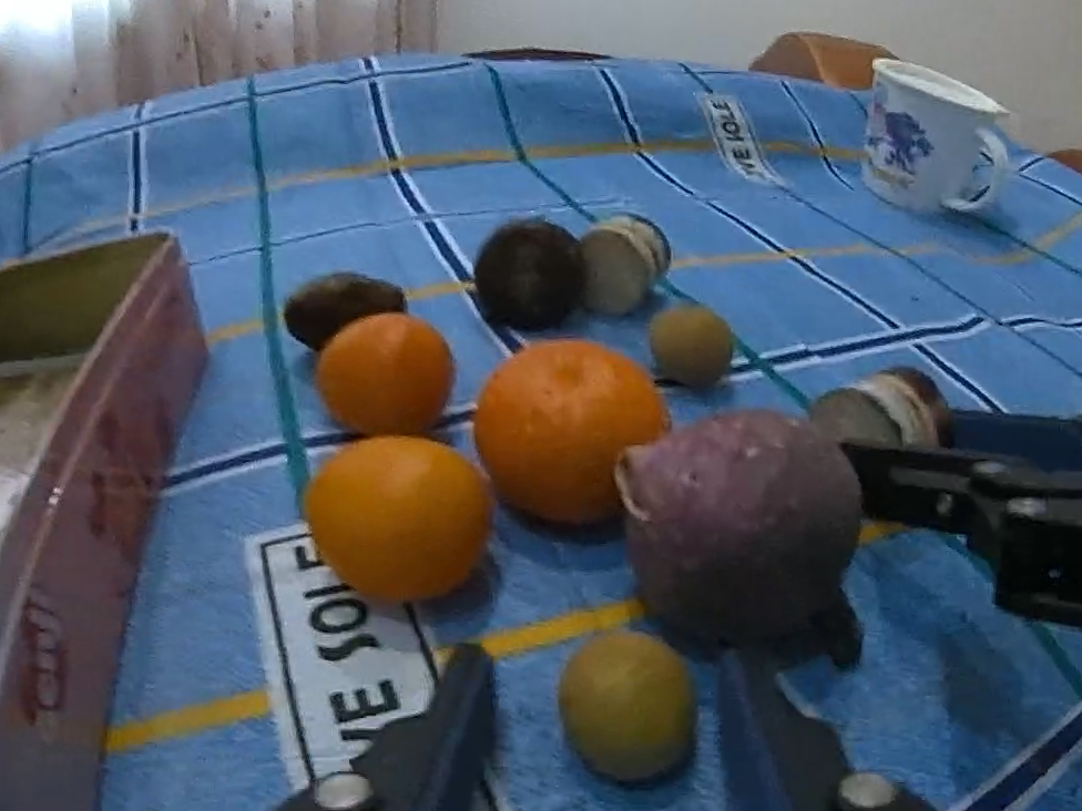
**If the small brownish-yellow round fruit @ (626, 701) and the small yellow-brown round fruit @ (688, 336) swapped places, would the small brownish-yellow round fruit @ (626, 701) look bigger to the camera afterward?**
No

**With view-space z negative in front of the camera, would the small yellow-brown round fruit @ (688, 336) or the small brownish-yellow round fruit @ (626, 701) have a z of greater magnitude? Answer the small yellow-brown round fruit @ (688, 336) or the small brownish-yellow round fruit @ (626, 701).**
The small yellow-brown round fruit

